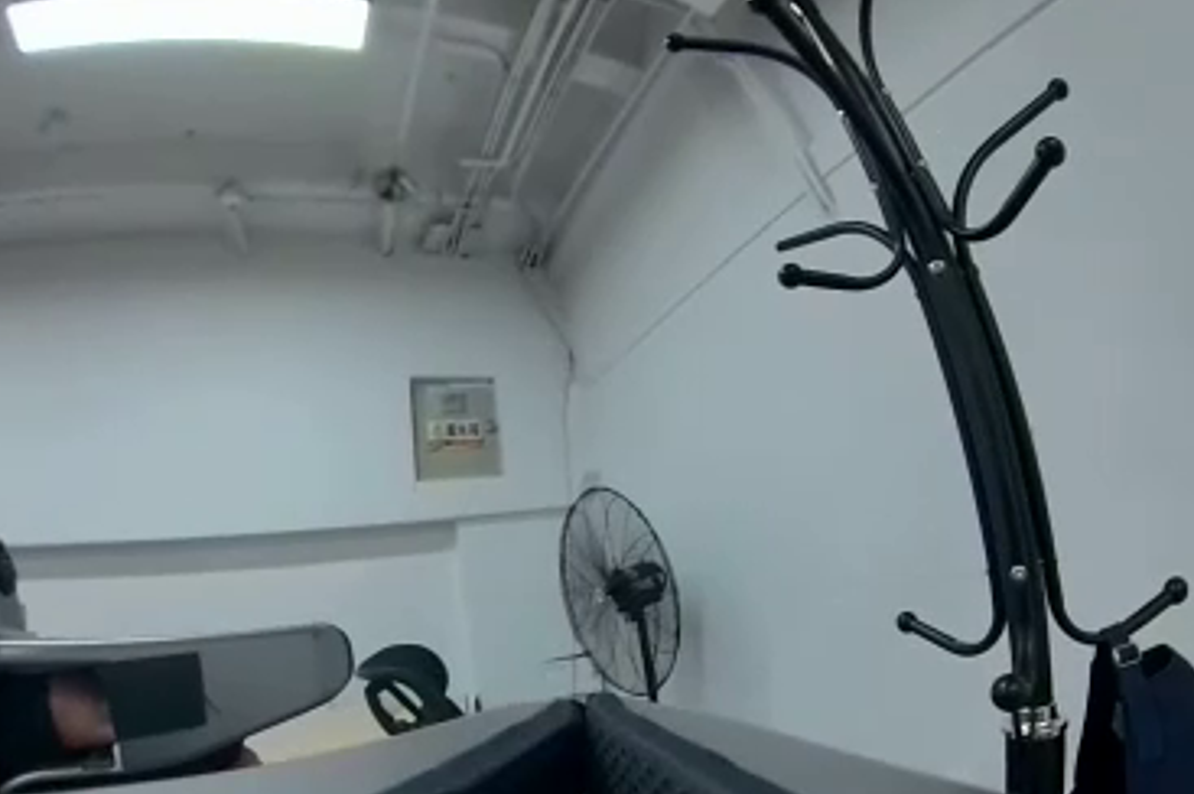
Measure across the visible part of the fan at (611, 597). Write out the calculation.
True size ≈ 43.7 cm
Edge pixels: (568, 606), (674, 585)
Size in pixels = √((674 − 568)² + (606 − 585)²) = 108 px
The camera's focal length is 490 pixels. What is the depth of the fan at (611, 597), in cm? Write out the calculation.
Distance = focal length × true size ÷ size in pixels = 490 × 43.7 ÷ 108 = 198.3 cm
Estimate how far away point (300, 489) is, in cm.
222.7
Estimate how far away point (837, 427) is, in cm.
140.0
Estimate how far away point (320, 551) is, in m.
2.271
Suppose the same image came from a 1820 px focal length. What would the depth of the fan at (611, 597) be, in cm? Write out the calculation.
Distance = focal length × true size ÷ size in pixels = 1820 × 43.7 ÷ 108 = 736.4 cm
